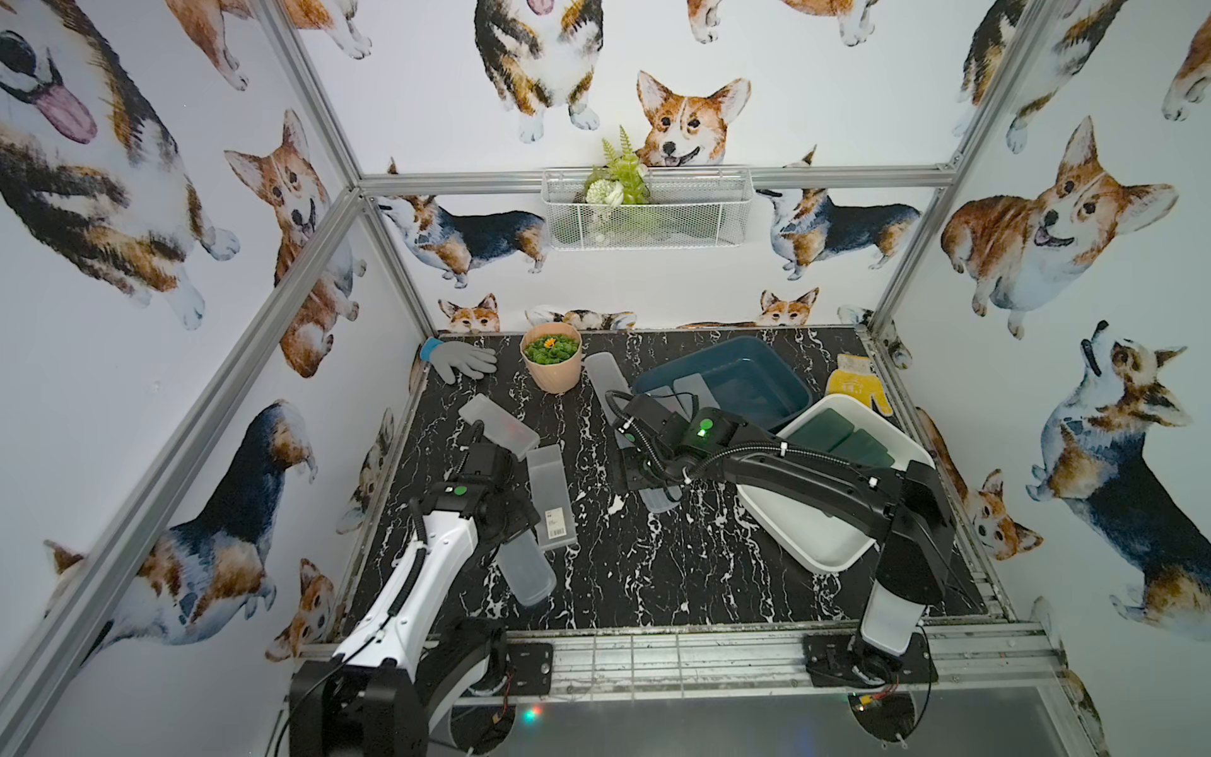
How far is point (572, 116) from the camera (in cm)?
87.5
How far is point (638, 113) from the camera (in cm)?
87.5
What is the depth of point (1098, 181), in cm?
69.4
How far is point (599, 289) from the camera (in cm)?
119.6
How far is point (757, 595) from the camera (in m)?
0.830
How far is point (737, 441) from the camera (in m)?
0.548
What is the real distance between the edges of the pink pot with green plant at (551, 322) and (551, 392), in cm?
16.3
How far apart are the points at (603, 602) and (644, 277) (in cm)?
72.4
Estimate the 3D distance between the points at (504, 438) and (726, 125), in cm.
77.7
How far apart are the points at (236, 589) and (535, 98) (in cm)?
89.4
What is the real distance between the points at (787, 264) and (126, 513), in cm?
118.5
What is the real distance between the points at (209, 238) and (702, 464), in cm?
69.9
